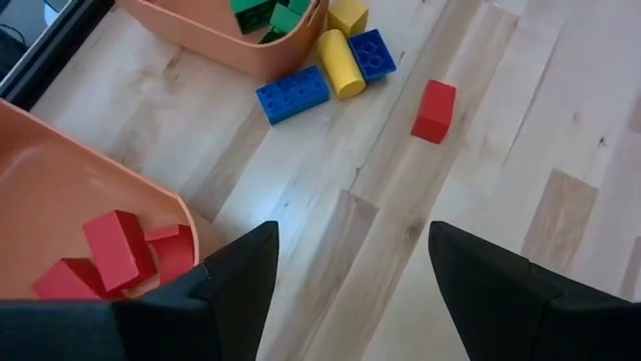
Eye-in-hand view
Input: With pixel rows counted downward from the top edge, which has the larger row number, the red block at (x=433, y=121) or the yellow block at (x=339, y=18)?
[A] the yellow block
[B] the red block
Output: B
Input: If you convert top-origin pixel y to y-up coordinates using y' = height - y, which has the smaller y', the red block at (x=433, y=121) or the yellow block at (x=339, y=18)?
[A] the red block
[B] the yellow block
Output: A
